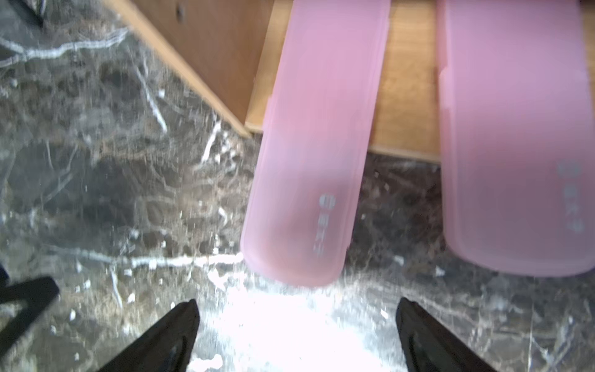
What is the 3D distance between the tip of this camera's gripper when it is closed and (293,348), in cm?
10.4

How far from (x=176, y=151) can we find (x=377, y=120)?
19.6 cm

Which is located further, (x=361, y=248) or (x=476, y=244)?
(x=361, y=248)

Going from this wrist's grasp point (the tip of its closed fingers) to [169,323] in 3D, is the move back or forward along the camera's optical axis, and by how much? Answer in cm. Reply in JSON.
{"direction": "back", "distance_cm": 1.9}

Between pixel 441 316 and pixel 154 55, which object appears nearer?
pixel 441 316

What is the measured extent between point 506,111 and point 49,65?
1.596ft

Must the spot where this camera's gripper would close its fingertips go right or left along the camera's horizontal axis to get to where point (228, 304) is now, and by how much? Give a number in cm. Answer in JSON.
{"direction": "left", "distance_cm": 5.9}

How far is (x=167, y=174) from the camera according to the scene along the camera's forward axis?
0.216 meters

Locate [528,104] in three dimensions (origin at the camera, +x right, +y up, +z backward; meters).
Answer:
(0.148, 0.050, -0.132)

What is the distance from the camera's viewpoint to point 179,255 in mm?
201

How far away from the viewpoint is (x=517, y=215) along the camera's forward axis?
0.417 ft

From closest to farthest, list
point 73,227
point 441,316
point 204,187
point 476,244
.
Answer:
point 476,244
point 441,316
point 204,187
point 73,227

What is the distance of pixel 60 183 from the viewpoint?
24.3 cm

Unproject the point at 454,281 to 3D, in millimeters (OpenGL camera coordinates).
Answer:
(120, -64, -156)

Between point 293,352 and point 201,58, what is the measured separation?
207 mm

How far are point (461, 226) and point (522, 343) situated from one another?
95mm

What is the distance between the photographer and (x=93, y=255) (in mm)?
221

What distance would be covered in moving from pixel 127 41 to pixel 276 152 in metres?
0.256

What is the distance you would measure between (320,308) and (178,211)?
15.9 centimetres

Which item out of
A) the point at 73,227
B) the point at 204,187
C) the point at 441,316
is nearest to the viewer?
the point at 441,316

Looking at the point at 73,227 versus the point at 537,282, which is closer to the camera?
the point at 537,282

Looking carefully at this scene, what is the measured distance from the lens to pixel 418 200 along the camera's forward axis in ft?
0.550

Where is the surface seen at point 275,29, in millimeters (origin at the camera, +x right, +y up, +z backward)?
(-16, 128, -179)

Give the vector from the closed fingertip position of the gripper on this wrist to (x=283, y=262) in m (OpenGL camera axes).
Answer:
(-0.008, 0.006, -0.042)

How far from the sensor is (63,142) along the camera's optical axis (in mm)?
250

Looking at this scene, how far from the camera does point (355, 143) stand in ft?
0.446

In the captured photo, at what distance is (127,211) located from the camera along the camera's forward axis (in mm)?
220
